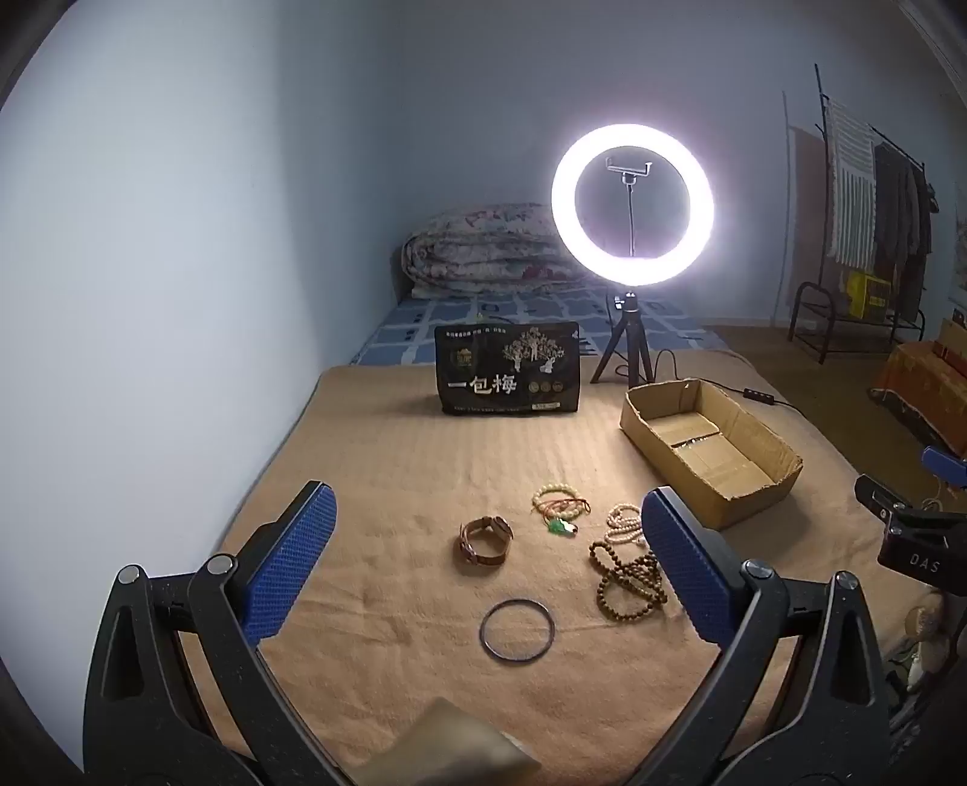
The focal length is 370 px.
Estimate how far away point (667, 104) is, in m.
1.342
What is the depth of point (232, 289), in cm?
45.1
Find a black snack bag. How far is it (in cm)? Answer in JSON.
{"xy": [491, 369], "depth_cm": 61.4}
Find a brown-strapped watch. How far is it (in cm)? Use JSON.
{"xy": [491, 522], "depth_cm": 40.4}
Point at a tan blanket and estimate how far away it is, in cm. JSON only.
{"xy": [378, 636], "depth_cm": 28.9}
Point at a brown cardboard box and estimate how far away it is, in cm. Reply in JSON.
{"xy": [723, 462], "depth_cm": 45.9}
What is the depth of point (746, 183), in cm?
150.6
